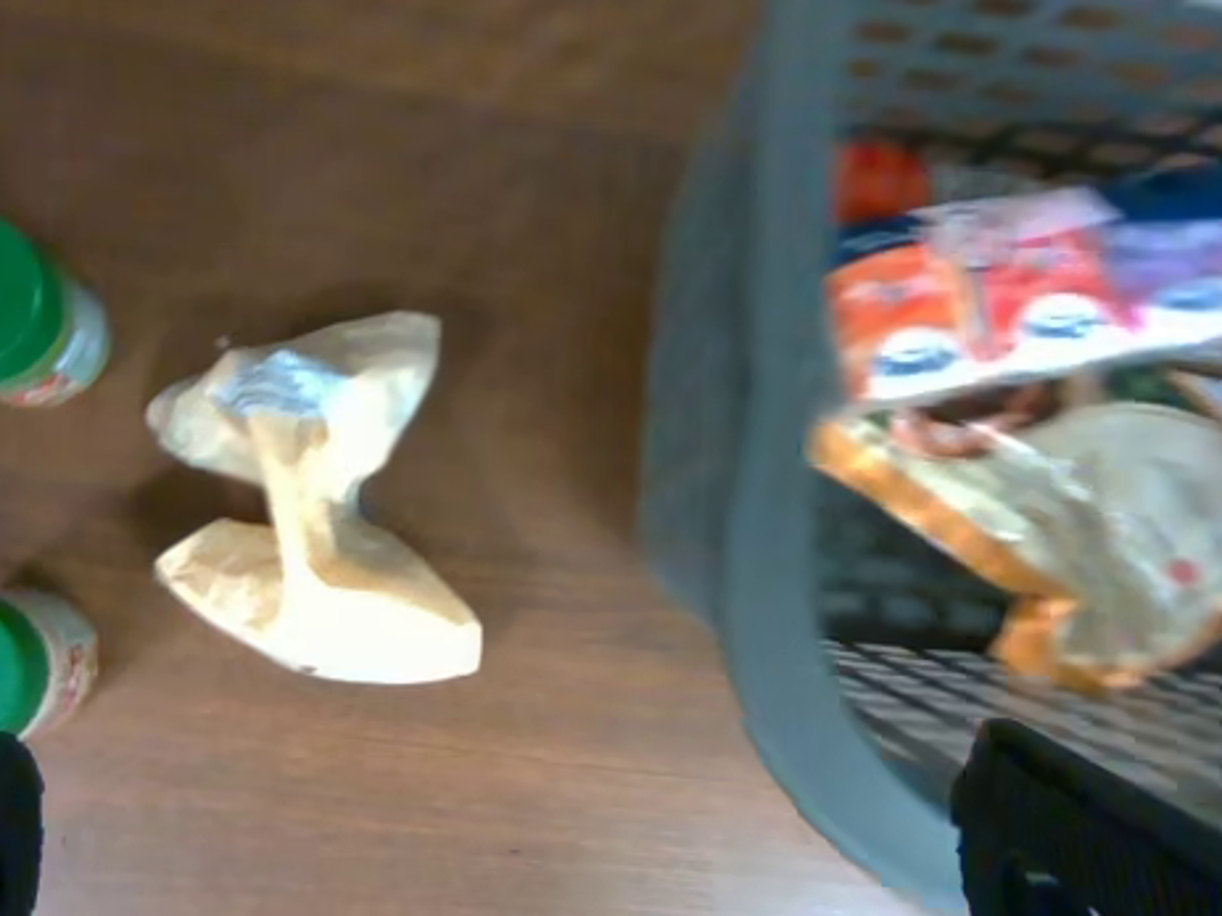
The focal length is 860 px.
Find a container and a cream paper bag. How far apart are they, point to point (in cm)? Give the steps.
Container: at (1057, 91), depth ≈ 35.1 cm
Cream paper bag: at (318, 589), depth ≈ 34.6 cm
Difference across the image ≈ 36.6 cm
Depth difference = 35.1 - 34.6 = 0.5 cm
Straight-line distance = sqrt(difference across the image^2 + depth difference^2) = sqrt(36.6^2 + 0.5^2) = 36.6 cm
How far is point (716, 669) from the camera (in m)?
0.445
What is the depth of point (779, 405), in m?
0.165
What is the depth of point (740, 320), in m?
0.176
